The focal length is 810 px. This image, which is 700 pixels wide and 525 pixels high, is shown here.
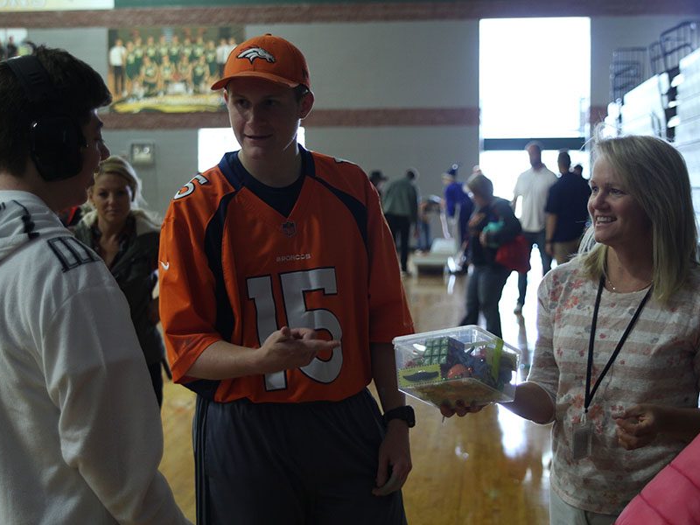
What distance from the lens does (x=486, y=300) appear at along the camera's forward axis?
6.92 m

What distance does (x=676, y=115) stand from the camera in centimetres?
1099

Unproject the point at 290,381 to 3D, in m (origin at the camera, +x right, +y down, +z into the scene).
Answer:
(-0.14, 0.27, 1.83)

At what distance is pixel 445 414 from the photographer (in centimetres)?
177

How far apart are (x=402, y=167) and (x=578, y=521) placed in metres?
16.6

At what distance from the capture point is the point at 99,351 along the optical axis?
1.28m

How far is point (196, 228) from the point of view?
1.84 metres

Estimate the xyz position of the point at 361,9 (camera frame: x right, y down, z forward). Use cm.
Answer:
(27, -570, 1814)

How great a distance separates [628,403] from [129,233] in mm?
2601

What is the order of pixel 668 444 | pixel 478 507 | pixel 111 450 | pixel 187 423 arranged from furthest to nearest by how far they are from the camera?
pixel 187 423
pixel 478 507
pixel 668 444
pixel 111 450

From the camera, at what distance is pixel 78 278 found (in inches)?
50.4

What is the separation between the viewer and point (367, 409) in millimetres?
1946

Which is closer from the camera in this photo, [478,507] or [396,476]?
[396,476]

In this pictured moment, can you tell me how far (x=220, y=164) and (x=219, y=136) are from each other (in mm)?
16935

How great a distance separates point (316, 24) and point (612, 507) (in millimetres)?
17424

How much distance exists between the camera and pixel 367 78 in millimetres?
18284

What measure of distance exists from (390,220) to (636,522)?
1318cm

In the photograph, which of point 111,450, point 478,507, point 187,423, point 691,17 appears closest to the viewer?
point 111,450

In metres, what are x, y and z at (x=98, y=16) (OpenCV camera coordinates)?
(-5.82, -5.70, 18.60)

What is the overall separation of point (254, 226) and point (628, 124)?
520 inches

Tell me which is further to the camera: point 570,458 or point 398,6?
point 398,6

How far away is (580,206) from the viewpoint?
862 cm

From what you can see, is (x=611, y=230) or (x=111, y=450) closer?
(x=111, y=450)
